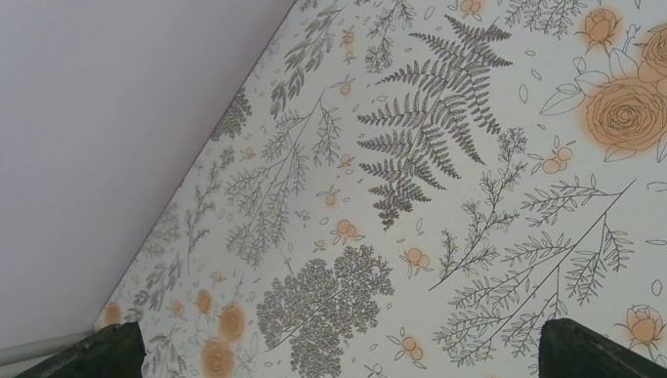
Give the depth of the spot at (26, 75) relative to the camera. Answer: Roughly 10.8 inches from the viewpoint.
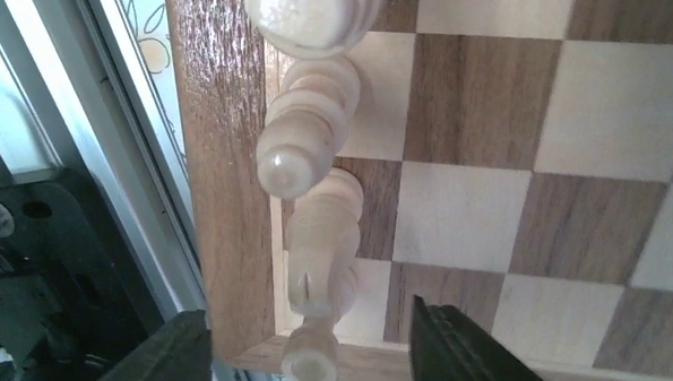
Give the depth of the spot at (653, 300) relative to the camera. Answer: Roughly 5.1 inches from the viewpoint.
